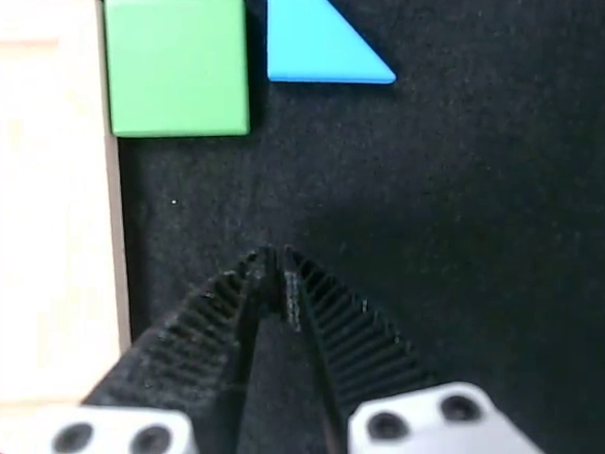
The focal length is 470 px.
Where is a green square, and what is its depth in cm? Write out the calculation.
Location: (178, 72)
Endpoints: (109, 67), (246, 63)
Size in the image = √((246 - 109)² + (67 - 63)²) = 137 px
True size ≈ 3.6 cm
Depth = focal length × true size / size in the image = 470 × 3.6 / 137 = 12.4 cm
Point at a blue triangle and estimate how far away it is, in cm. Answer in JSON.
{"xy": [315, 46], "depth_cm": 12.6}
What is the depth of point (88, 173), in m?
0.131
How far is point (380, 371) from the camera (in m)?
0.088
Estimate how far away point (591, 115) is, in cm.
14.0
